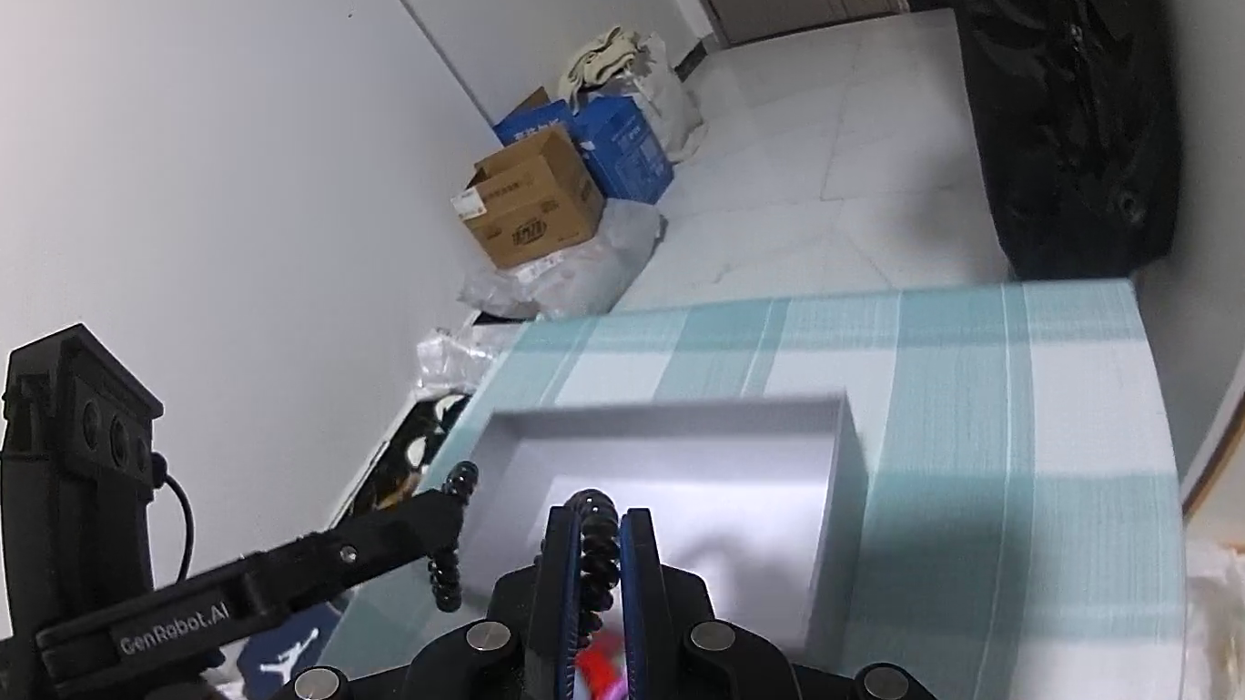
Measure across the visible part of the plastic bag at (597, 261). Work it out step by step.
Real size ≈ 41.8 cm
Endpoints: (499, 315), (659, 227)
Apparent size = sqrt((659 - 499)^2 + (315 - 227)^2) = 183 px
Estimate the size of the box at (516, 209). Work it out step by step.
Real size ≈ 29.1 cm
Endpoints: (473, 234), (586, 170)
Apparent size = sqrt((586 - 473)^2 + (234 - 170)^2) = 130 px
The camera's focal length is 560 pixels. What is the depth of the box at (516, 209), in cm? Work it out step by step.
Distance = focal length * real size / apparent size = 560 * 29.1 / 130 = 125.4 cm
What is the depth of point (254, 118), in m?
0.873
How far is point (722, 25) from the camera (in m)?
2.122
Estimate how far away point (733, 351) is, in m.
0.327
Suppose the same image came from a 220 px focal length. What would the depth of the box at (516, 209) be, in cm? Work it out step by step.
Distance = focal length * real size / apparent size = 220 * 29.1 / 130 = 49.2 cm
